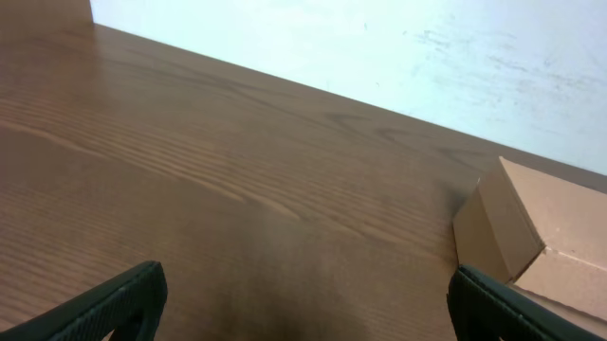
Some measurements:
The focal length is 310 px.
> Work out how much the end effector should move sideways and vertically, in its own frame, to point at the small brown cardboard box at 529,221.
right: 17.5 centimetres, down: 6.7 centimetres
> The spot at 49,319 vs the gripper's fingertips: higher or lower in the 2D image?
lower
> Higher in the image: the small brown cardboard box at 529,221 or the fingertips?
the small brown cardboard box at 529,221
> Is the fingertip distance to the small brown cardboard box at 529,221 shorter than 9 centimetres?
no
